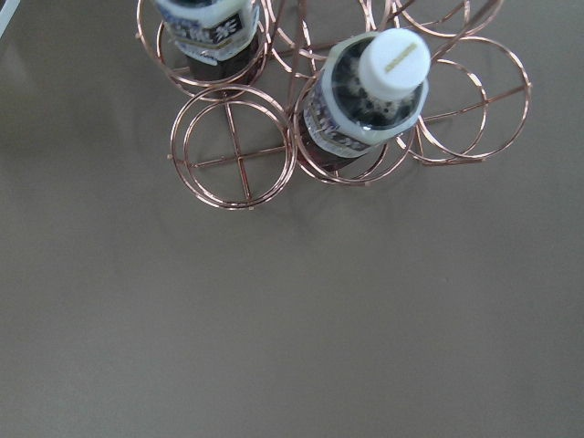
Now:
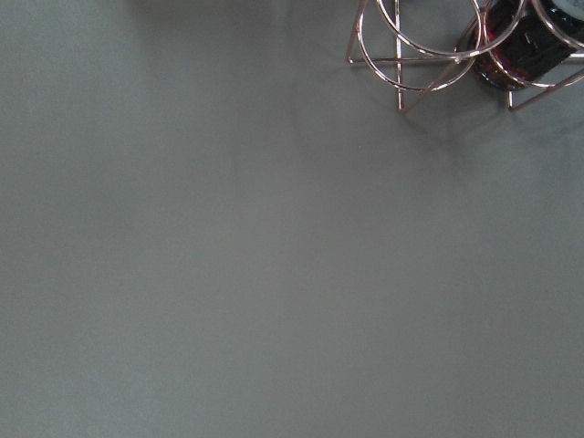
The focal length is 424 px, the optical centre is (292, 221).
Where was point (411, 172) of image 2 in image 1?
[267, 245]
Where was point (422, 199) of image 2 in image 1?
[281, 265]
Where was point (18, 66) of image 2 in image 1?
out of view
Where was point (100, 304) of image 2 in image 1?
out of view
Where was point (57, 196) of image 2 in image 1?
out of view
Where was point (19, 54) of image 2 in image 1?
out of view
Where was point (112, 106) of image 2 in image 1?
out of view
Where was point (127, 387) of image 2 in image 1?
out of view
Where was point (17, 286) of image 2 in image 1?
out of view
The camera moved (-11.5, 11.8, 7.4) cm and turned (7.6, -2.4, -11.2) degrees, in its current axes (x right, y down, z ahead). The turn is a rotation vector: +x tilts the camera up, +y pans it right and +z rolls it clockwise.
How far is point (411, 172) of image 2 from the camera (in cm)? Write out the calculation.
In image 1: (267, 245)
Lens distortion: small
Without the rotation = (267, 245) rotated by (-7.6, 2.4, 11.2) degrees = (275, 298)
Parallax in x = 275 - 411 = -136 px
Pixels from centre = 275 - 292 = -17 px
Depth = (focal length * move right - pixels from centre * move ahead) / parallax = (424 * (-11.5) - (-17) * 7.4) / (-136) = (-4876 - (-125.8)) / (-136) = -4750.2 / (-136) = 34.9 cm
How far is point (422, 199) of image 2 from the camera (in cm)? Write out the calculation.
In image 1: (281, 265)
Lens distortion: small
Without the rotation = (281, 265) rotated by (-7.6, 2.4, 11.2) degrees = (285, 321)
Parallax in x = 285 - 422 = -137 px
Pixels from centre = 285 - 292 = -7 px
Depth = (focal length * move right - pixels from centre * move ahead) / parallax = (424 * (-11.5) - (-7) * 7.4) / (-137) = (-4876 - (-51.8)) / (-137) = -4824.2 / (-137) = 35.2 cm
